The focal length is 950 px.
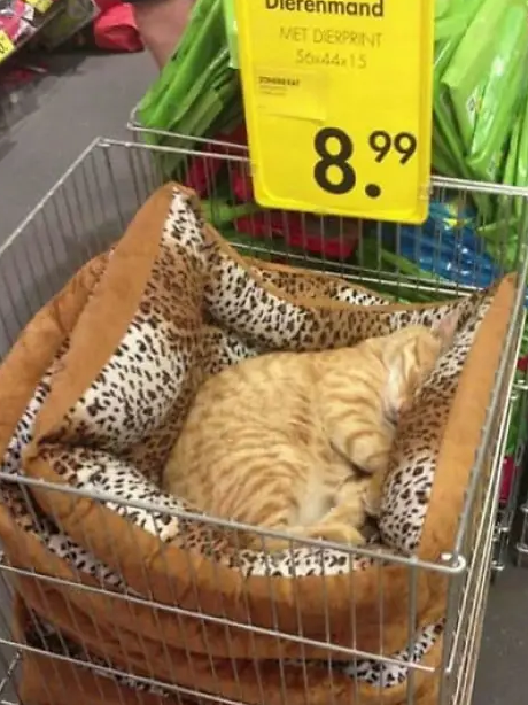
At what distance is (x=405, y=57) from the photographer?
108cm

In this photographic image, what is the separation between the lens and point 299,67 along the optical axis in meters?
1.13

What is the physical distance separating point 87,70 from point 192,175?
1.79 meters

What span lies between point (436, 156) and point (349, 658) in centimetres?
65

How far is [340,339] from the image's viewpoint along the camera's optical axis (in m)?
1.34

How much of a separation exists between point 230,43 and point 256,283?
30cm

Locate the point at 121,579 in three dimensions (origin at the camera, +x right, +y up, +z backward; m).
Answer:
(-0.14, -0.22, -0.94)

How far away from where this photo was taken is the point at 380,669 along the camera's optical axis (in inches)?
36.5

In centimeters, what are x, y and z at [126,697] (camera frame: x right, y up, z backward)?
(-16, -40, -108)

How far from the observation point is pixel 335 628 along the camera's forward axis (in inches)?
34.8

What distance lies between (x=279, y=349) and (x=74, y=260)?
0.83 meters

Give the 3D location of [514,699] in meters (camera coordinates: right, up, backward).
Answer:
(0.38, -0.52, -1.38)

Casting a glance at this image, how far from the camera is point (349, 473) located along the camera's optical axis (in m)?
1.24

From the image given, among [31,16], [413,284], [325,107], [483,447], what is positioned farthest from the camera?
[31,16]

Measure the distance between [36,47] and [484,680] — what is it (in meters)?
2.53

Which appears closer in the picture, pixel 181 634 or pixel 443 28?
pixel 181 634

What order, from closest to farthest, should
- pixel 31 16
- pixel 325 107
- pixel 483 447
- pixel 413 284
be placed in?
pixel 483 447 → pixel 325 107 → pixel 413 284 → pixel 31 16

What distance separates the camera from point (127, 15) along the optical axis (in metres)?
3.12

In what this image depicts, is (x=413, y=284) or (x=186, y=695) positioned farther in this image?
(x=413, y=284)

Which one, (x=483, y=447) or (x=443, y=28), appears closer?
(x=483, y=447)

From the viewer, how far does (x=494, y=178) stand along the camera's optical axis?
4.05 ft

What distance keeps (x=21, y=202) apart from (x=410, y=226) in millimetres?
1466

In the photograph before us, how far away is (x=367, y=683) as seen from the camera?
3.06 ft
